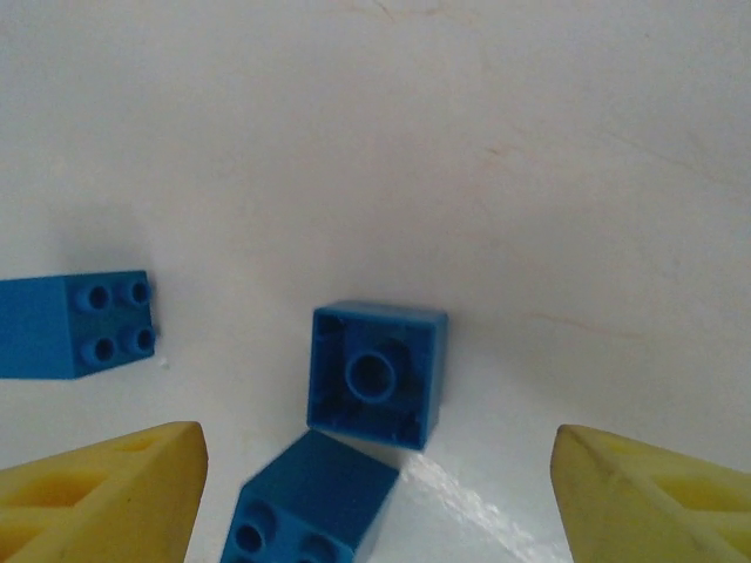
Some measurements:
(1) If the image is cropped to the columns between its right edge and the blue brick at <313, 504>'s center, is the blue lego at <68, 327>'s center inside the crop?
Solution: no
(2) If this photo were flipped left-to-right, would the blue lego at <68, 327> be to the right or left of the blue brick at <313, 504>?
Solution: right
